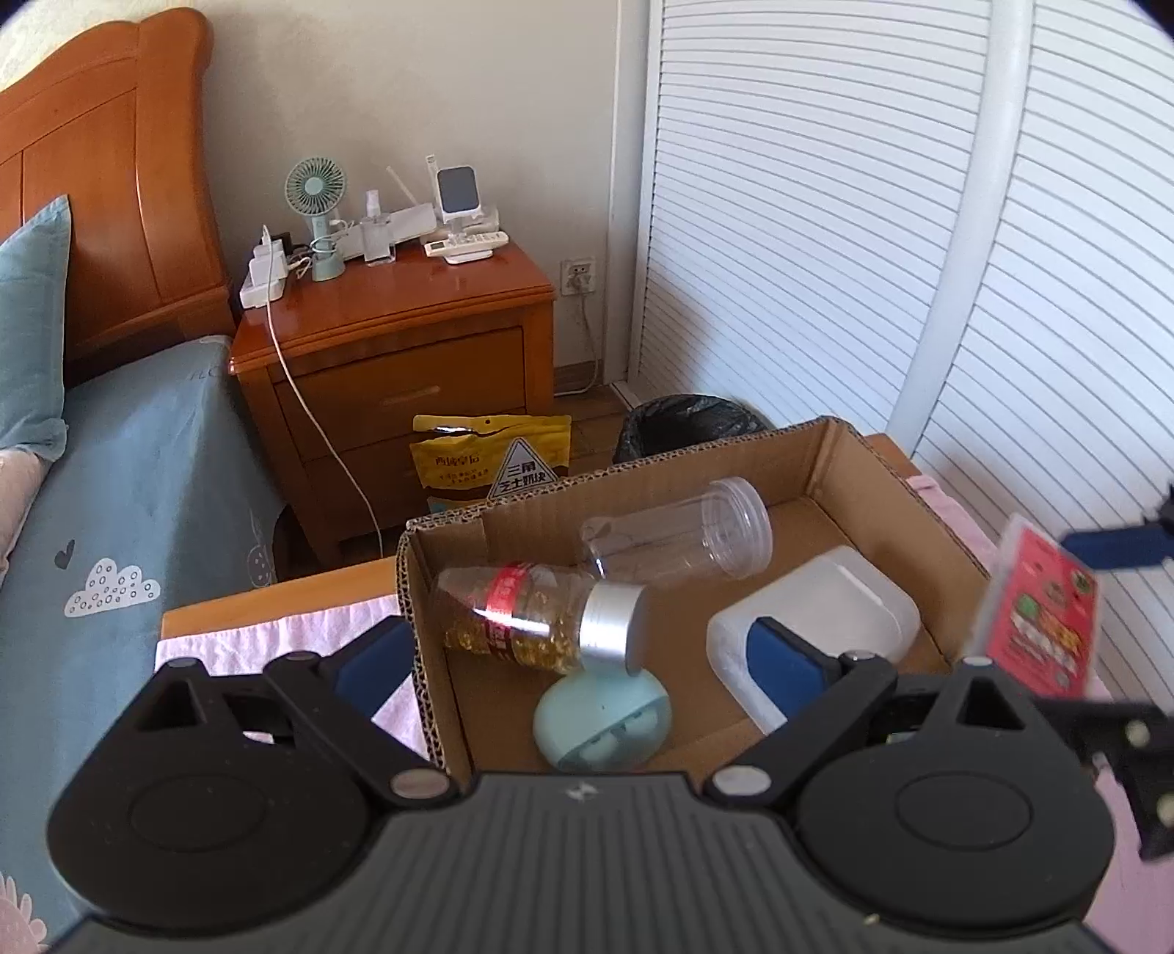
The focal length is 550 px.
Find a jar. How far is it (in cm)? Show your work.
Location: (532, 614)
Edge pixels: (533, 667), (545, 566)
Size in pixels = √((545 − 533)² + (667 − 566)²) = 102 px
Real size ≈ 4.3 cm
Depth = focal length × real size ÷ size in pixels = 550 × 4.3 ÷ 102 = 23.2 cm
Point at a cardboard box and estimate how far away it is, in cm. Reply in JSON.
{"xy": [825, 485], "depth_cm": 32.0}
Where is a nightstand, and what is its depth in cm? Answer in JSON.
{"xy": [381, 346], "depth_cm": 70.1}
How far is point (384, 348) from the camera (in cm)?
70.6
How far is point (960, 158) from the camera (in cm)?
38.6
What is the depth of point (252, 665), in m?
0.26
